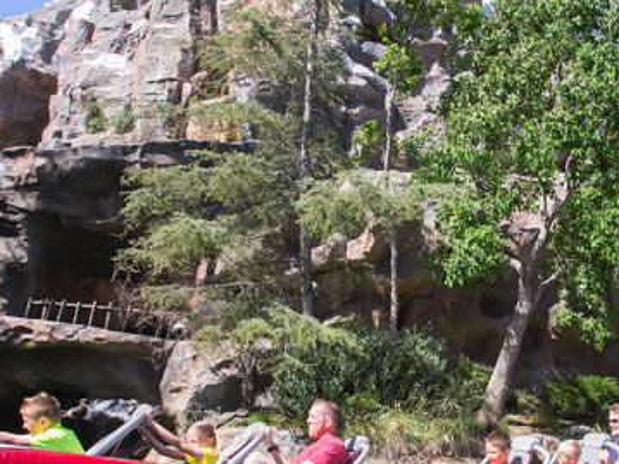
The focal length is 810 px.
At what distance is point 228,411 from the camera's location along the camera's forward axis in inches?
624

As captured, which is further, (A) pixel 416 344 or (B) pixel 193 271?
(B) pixel 193 271

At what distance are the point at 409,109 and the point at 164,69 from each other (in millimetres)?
7576

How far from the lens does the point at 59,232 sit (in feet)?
68.2

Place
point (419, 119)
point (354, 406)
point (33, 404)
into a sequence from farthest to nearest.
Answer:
1. point (419, 119)
2. point (354, 406)
3. point (33, 404)

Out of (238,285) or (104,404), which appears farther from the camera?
(104,404)

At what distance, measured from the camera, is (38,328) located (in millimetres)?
16461

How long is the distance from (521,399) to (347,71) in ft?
26.1

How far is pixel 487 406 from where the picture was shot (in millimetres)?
14634

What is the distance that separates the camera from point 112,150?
1904 centimetres

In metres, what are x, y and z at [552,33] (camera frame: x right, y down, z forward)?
(4.41, -3.60, 14.40)

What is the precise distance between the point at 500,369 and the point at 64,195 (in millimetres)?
10977

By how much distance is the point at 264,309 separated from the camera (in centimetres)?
1360

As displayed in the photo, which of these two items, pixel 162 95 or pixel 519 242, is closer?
pixel 519 242

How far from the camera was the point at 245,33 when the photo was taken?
15461 millimetres

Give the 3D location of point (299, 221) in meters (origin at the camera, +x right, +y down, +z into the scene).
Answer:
(-0.17, -0.18, 14.31)

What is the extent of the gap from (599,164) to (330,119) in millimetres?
9208

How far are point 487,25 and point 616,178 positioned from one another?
4.40 meters

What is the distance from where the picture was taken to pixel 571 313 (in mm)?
13892

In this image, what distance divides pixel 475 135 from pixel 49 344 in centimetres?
938

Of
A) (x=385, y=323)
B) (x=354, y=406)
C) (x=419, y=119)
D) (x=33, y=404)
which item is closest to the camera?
(x=33, y=404)

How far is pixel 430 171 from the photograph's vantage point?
15.3 m

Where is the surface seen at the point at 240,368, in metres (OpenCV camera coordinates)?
(-1.34, 2.67, 15.90)
